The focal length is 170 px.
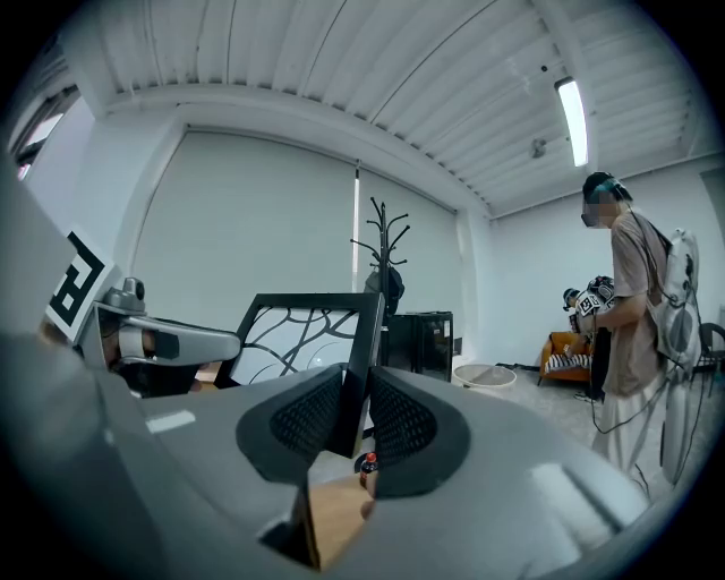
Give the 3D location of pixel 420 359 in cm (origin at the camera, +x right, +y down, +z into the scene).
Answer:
(34.5, 44.5, 89.9)

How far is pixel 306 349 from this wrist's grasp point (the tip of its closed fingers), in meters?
0.05

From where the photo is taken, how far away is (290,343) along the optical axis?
143 mm

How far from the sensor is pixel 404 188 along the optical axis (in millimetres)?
1830

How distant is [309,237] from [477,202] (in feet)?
8.19

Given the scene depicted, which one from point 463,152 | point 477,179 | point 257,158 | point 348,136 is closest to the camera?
point 257,158

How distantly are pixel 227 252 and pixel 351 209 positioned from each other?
3.465 ft

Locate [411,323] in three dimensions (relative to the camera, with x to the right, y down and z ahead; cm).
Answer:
(29.8, 24.2, 95.6)

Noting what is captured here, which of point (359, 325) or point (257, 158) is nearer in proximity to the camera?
point (359, 325)

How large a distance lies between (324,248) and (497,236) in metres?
2.96

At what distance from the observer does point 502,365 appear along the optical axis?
213.8 cm

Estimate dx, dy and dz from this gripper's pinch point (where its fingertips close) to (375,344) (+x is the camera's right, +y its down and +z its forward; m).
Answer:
(0.018, -0.007, 0.013)

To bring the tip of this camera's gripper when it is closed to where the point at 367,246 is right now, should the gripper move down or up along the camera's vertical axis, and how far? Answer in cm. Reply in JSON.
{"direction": "up", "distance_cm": 26.4}

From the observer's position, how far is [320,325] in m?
0.14

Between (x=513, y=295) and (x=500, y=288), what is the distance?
0.25 m

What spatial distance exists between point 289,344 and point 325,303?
0.05 m

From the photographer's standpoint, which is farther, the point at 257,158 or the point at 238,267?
the point at 257,158

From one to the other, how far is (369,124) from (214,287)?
1934 mm

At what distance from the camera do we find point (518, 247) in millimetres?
2175

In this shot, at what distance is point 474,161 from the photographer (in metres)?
1.63

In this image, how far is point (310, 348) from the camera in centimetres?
13.4

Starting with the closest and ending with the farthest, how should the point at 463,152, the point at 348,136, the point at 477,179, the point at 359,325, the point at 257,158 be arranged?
the point at 359,325
the point at 257,158
the point at 348,136
the point at 463,152
the point at 477,179

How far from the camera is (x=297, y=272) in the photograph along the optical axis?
119.9 cm

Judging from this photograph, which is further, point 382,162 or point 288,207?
point 382,162

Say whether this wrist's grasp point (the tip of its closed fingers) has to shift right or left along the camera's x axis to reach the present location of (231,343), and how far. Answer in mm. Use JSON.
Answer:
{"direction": "left", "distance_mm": 114}

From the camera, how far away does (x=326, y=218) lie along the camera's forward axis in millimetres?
1351

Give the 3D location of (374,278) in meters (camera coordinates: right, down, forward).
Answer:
(0.083, -0.021, 1.005)
